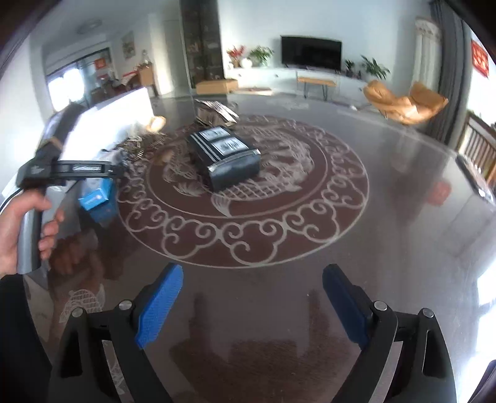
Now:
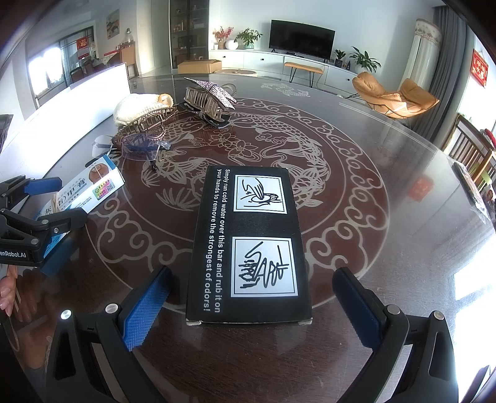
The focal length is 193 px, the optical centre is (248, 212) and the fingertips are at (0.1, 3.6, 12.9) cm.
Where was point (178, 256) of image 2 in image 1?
[186, 224]
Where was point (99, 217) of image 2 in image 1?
[129, 204]
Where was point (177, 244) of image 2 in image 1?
[185, 217]
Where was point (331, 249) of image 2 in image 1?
[304, 220]
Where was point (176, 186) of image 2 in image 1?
[189, 181]
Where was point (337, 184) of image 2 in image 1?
[318, 174]
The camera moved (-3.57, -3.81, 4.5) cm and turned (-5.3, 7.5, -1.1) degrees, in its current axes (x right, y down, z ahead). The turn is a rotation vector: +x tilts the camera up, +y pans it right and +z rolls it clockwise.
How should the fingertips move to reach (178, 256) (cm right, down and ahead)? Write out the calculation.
Match in image 1: (186, 224)
Lens distortion: small
Corrected for the turn = (186, 224) rotated by (5.3, -7.5, 1.1) degrees = (157, 205)
Disparity in y = 205 − 256 = -51 px
Pixels from centre = 205 − 212 = -7 px
Depth = (focal length × move down − pixels from centre × move ahead) / disparity = (193 × (-3.81) − (-7) × 4.5) / (-51) = (-735.33 − (-31.5)) / (-51) = -703.83 / (-51) = 13.8 cm
Right of the camera ≈ -5.4 cm
Down from the camera ≈ 3.3 cm
Offset = (right, down, depth) − fingertips = (-5.4, 3.3, 13.8) − (0.1, 3.6, 12.9) = (-5.5, -0.3, 0.9) cm
Between the fingers? no
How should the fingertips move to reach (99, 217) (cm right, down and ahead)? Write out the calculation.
Match in image 1: (129, 204)
Lens distortion: too large to triangulate
Depth ≈ 14.5 cm
Right of the camera ≈ -14.4 cm
Down from the camera ≈ 0.5 cm
Offset = (right, down, depth) − fingertips = (-14.4, 0.5, 14.5) − (0.1, 3.6, 12.9) = (-14.5, -3.1, 1.6) cm
Between the fingers? no
